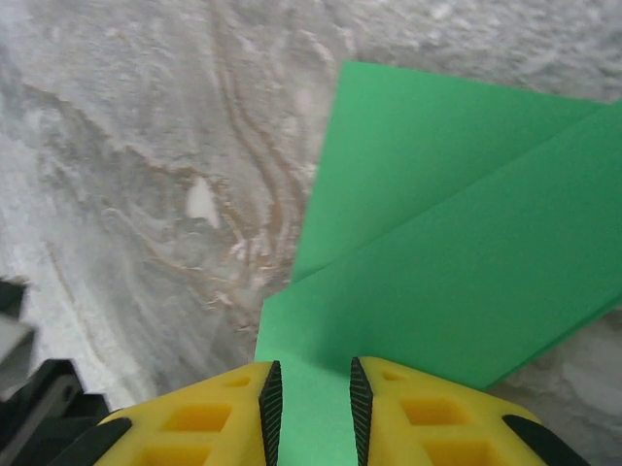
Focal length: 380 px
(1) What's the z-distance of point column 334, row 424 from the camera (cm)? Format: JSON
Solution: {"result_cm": 10.3}
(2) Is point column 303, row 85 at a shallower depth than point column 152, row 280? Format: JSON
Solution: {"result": true}
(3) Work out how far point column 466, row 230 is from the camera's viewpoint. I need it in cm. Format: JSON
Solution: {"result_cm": 7.7}
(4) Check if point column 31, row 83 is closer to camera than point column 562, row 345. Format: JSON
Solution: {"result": false}
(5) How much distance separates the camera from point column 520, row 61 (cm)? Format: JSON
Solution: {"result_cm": 7.0}
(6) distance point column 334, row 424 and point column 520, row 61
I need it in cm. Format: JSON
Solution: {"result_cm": 9.6}
